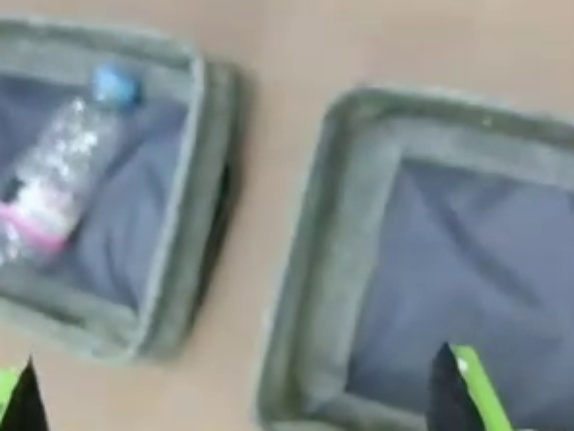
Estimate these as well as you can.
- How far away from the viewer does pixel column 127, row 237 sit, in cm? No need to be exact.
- About 52 centimeters
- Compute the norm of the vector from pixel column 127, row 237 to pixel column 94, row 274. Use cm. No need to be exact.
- About 4 centimeters
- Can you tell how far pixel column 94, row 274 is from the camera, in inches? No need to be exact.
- About 21 inches
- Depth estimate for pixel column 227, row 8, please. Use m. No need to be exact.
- About 0.52 meters
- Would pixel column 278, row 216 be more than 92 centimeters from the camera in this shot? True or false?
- False
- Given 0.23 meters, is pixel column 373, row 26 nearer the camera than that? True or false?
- False
